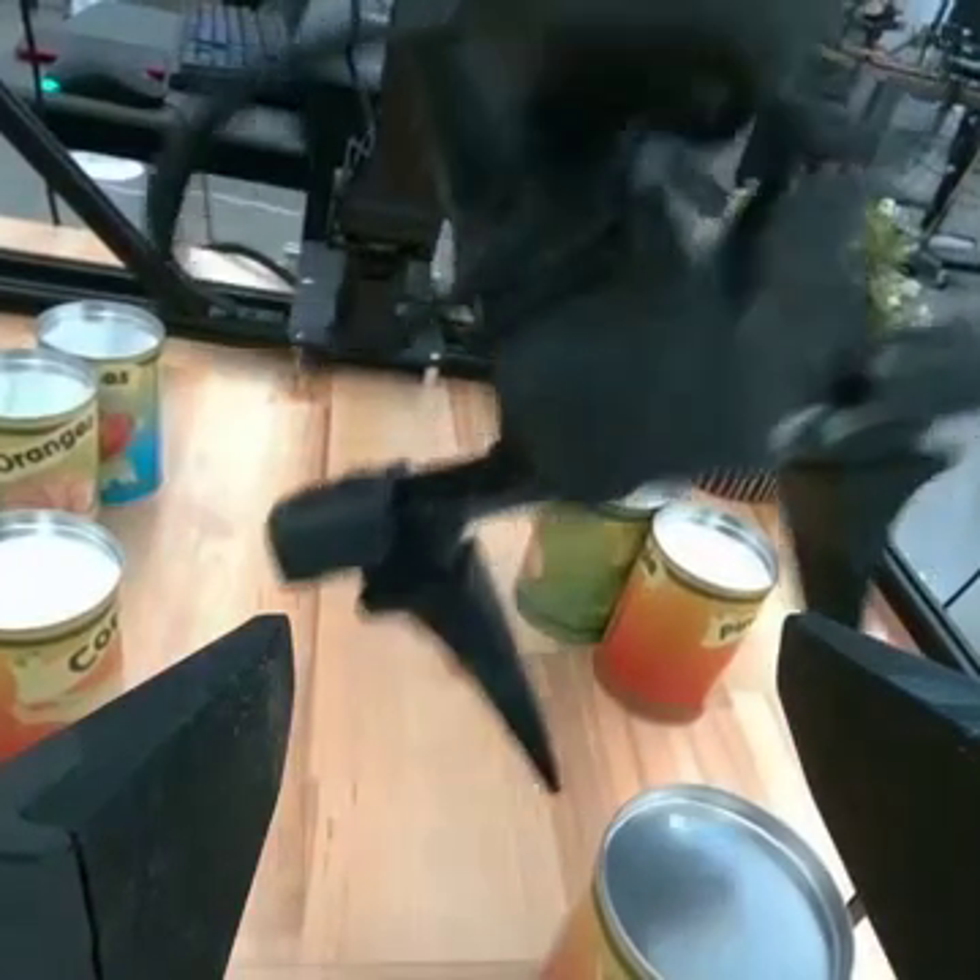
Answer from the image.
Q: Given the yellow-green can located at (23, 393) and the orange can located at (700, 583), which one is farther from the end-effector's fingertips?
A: yellow-green can
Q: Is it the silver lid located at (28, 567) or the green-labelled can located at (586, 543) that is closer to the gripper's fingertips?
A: silver lid
